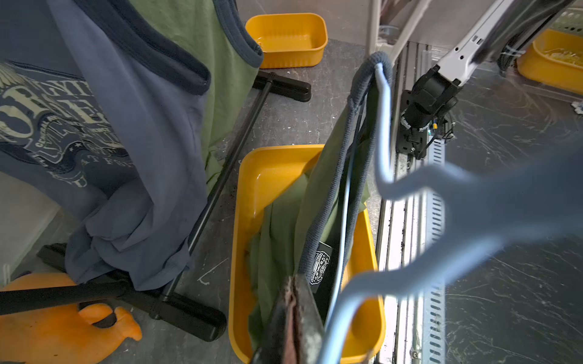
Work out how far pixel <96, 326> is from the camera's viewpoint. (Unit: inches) Estimated at 14.1 inches.
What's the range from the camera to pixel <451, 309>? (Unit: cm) Somewhere near 38.1 centimetres.
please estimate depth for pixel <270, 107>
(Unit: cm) That's 57.7 centimetres.
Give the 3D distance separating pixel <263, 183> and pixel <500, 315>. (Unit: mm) Roughly 515 millimetres in a straight line.
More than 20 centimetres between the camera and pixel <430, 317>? yes
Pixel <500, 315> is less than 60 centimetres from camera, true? yes
